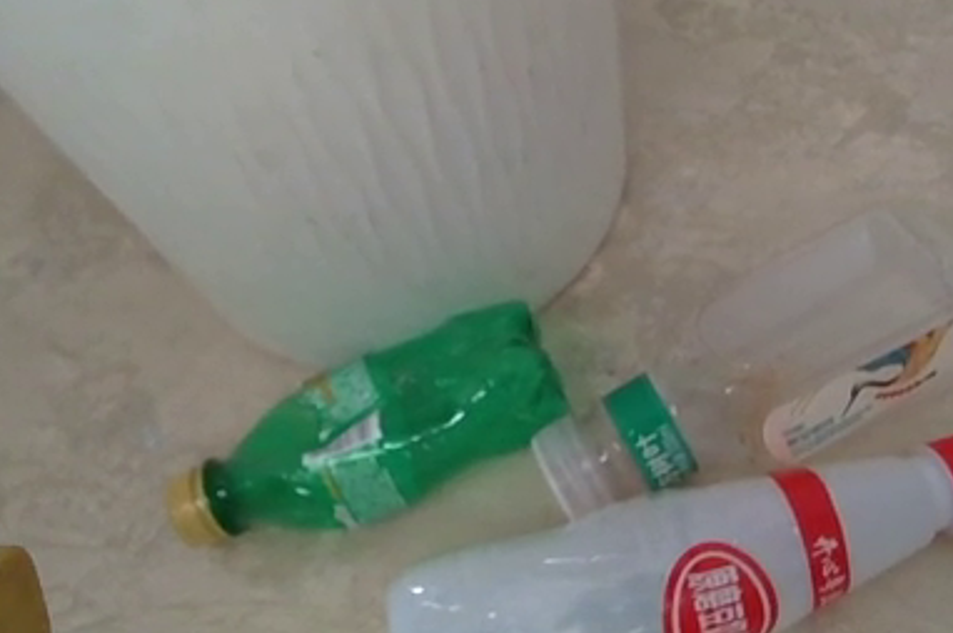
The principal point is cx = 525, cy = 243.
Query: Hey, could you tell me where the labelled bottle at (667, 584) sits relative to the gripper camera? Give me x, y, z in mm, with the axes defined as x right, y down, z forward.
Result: (43, 104, 298)
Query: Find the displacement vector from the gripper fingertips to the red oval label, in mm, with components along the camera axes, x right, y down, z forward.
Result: (59, 77, 203)
